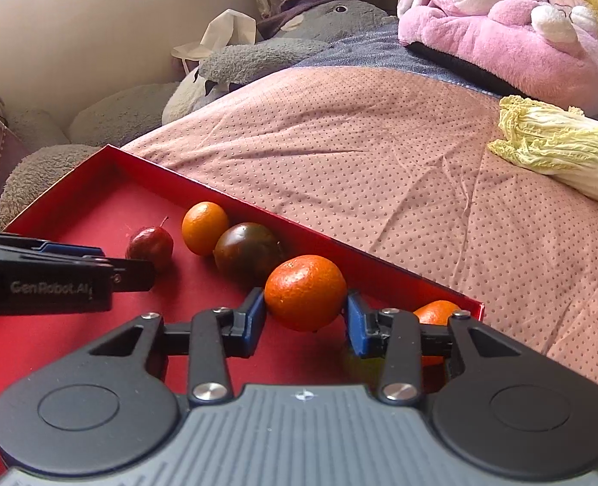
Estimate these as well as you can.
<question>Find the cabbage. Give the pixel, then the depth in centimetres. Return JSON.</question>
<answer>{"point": [577, 152], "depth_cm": 20.4}</answer>
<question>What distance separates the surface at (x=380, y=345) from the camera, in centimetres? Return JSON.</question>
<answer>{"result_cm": 9.5}</answer>
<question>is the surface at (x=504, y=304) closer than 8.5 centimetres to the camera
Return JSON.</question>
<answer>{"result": false}</answer>
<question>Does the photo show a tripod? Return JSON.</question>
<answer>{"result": false}</answer>
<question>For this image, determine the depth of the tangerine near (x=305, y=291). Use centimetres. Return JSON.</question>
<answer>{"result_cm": 13.0}</answer>
